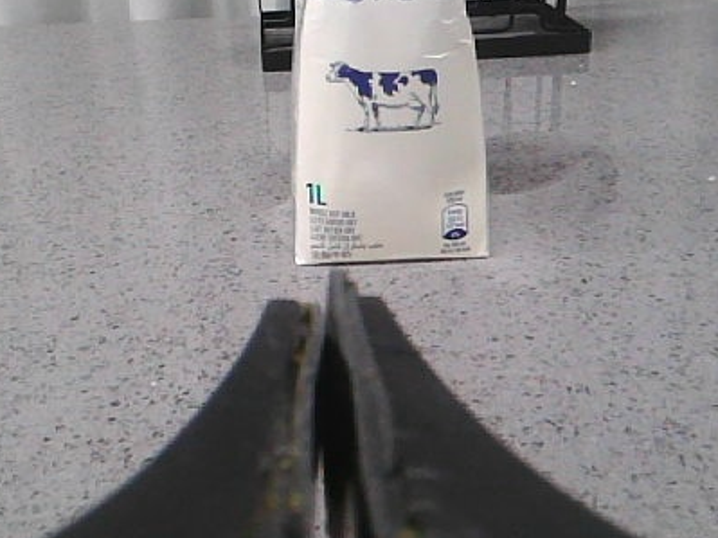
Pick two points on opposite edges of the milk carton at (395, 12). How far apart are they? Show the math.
Actual size ≈ 5.5 cm
Edge pixels: (301, 12), (465, 12)
Size in pixels = 465 - 301 = 164 px
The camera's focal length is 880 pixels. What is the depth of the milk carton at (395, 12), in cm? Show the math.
Distance = focal length × actual size / size in pixels = 880 × 5.5 / 164 = 29.5 cm
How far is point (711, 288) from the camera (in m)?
0.314
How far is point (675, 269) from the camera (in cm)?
32.9
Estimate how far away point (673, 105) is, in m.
0.502
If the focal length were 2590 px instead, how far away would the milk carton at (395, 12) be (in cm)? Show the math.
Distance = focal length × actual size / size in pixels = 2590 × 5.5 / 164 = 86.9 cm
